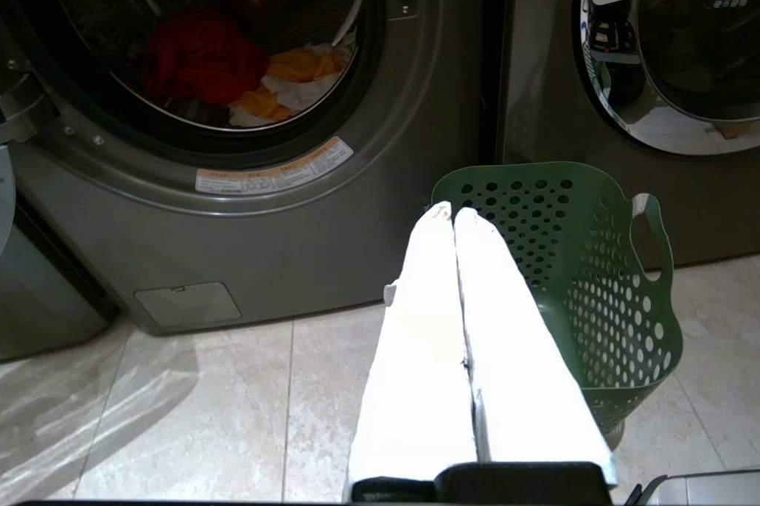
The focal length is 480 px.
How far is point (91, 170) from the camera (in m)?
0.661
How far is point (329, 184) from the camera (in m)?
0.736
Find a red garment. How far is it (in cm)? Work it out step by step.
Location: (203, 63)
Endpoints: (146, 48), (268, 65)
Size in pixels = √((268 − 146)² + (65 − 48)²) = 123 px
Real size ≈ 23.5 cm
Depth = focal length × real size / size in pixels = 480 × 23.5 / 123 = 91.7 cm
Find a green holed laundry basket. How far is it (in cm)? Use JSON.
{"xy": [560, 212], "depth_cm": 79.7}
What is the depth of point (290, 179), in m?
0.732
